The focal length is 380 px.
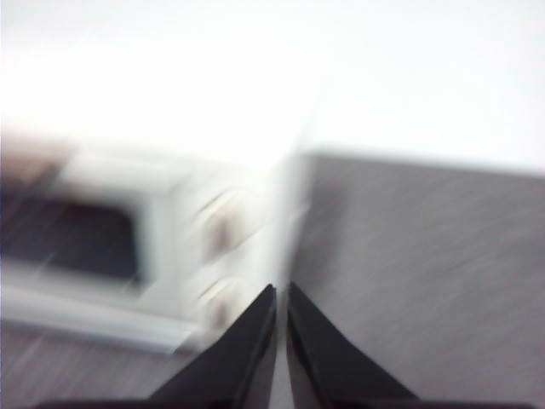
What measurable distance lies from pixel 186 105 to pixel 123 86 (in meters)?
0.07

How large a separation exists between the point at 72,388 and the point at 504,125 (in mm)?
706

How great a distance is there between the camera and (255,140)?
25.0 cm

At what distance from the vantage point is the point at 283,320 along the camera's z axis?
0.39 m

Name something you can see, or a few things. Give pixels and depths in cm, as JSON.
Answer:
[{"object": "oven", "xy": [154, 221], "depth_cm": 27.9}]

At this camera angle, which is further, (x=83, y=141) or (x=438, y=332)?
(x=438, y=332)

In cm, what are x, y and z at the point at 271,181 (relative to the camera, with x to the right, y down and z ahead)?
(-0.5, -1.3, 24.1)

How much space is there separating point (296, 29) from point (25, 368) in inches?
22.75

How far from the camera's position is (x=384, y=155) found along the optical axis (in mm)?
720

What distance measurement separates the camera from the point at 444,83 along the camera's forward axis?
63.4cm

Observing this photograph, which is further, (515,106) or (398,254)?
(515,106)

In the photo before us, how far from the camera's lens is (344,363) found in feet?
0.25

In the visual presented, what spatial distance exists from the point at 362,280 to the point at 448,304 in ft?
0.30

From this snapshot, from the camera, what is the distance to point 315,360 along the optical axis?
0.08 metres

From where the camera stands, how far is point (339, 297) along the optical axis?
41.8cm

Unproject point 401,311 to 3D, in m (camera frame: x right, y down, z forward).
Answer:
(0.129, 0.114, 0.406)

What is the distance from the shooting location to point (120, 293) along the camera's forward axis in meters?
0.33
